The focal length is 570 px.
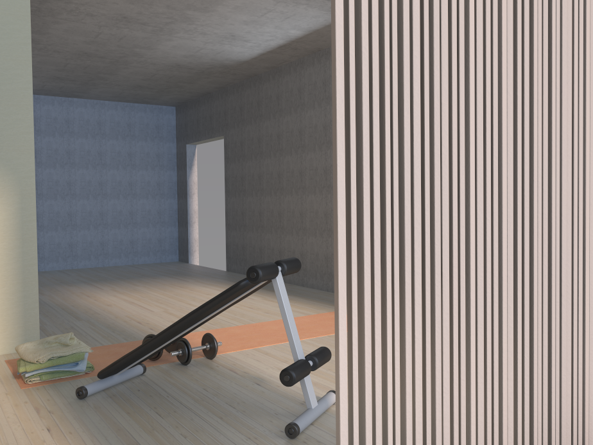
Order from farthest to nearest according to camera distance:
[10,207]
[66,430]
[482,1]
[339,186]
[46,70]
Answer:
[46,70] → [10,207] → [66,430] → [482,1] → [339,186]

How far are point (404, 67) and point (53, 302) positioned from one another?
5.73 metres

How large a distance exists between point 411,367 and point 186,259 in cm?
900

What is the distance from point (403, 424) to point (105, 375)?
223 cm

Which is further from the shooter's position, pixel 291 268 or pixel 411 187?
pixel 291 268

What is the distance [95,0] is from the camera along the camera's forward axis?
4811mm

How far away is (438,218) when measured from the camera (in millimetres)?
1268

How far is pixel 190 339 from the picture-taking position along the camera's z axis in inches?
170

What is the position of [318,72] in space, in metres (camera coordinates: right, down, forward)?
(0.26, -1.72, 6.56)

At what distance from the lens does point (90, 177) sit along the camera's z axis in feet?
30.7

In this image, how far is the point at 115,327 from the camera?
4.78 metres

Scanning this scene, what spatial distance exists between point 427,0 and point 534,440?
3.71 ft

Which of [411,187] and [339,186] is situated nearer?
[339,186]

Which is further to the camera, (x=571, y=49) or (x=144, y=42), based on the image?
(x=144, y=42)

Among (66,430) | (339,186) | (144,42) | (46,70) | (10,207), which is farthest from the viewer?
(46,70)

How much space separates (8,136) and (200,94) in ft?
17.3

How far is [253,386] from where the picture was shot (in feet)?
10.5

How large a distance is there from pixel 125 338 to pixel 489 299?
3574mm

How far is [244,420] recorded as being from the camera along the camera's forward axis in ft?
8.87

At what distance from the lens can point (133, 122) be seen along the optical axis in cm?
973

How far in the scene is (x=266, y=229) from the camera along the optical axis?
7641mm

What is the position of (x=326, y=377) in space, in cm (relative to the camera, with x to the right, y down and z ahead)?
(18, 91, 335)

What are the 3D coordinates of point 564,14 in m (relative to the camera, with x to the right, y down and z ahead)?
(0.72, -0.56, 1.52)
